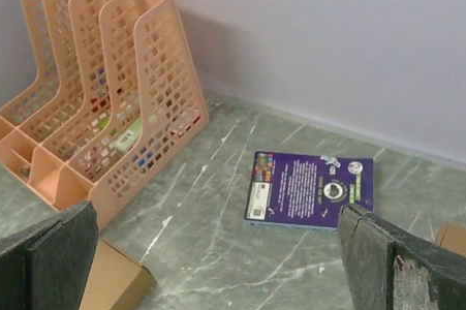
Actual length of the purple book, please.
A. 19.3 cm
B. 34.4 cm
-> A
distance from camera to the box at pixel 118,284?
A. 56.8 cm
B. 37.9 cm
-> A
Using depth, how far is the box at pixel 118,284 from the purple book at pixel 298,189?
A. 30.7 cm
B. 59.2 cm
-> A
